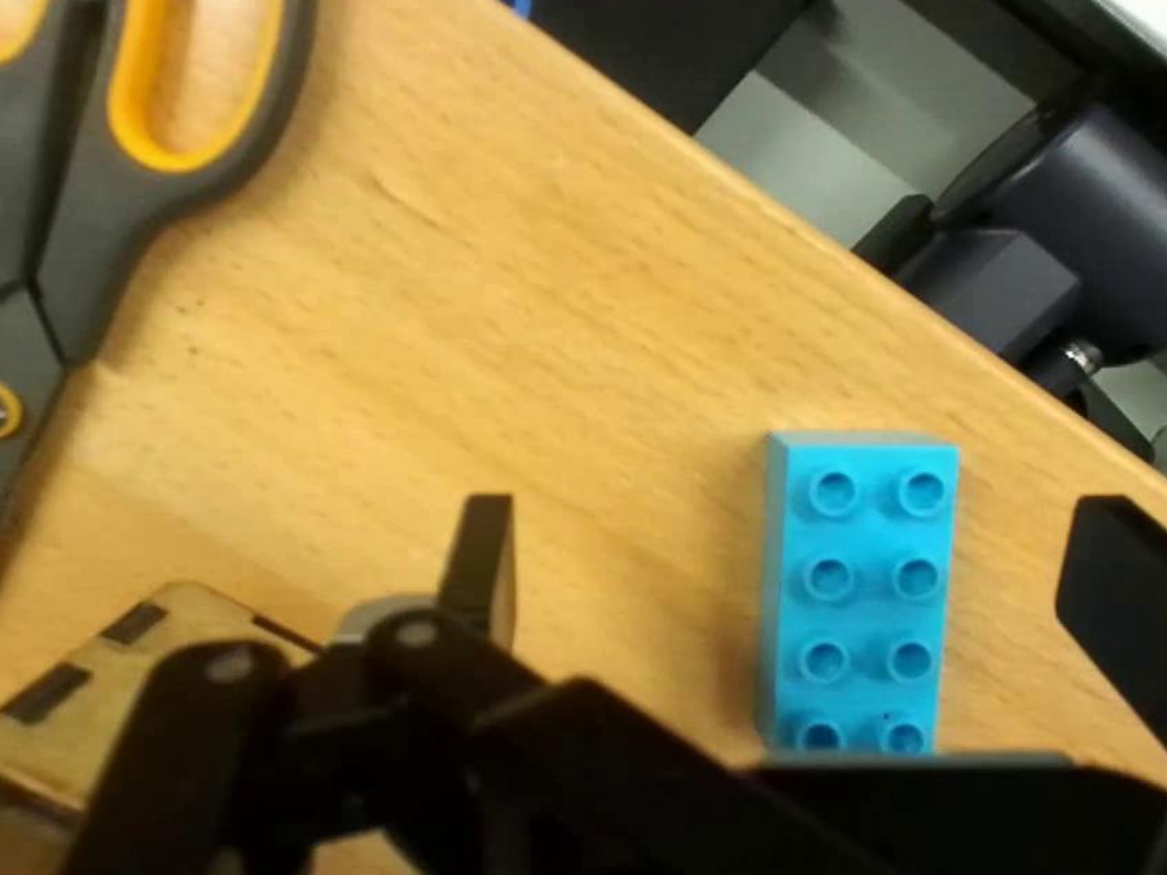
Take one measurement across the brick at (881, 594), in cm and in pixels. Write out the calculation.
Real size ~ 3.7 cm
Edge pixels: (762, 591), (947, 597)
Size in the image = sqrt((947 - 762)**2 + (597 - 591)**2) = 185 px
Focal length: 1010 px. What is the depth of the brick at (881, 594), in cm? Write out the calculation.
Distance = focal length * real size / size in the image = 1010 * 3.7 / 185 = 20.2 cm
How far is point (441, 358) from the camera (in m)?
0.200
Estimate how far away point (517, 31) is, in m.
0.189
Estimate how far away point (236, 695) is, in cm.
10.0
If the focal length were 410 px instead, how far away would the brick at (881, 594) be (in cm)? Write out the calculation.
Distance = focal length * real size / size in the image = 410 * 3.7 / 185 = 8.2 cm
